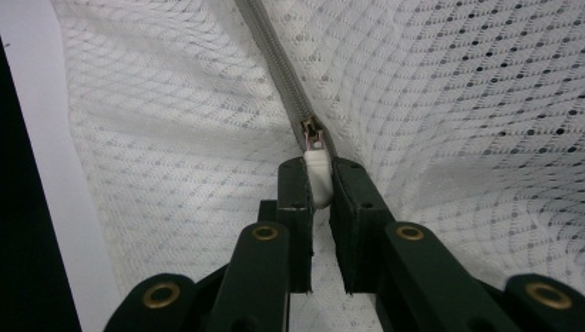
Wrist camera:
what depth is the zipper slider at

9.6 centimeters

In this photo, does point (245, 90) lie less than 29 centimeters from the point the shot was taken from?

yep

